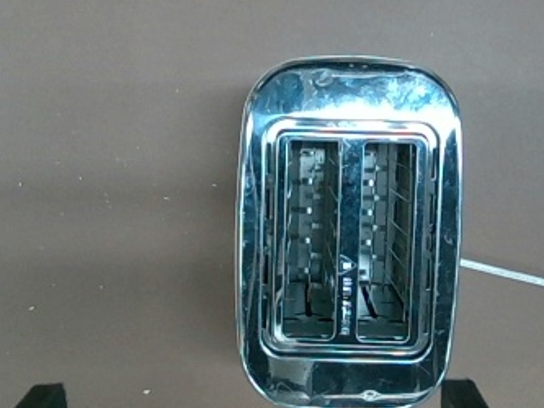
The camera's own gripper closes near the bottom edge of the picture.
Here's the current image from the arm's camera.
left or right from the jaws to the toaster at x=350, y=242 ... right
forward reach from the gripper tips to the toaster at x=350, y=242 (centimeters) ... 26
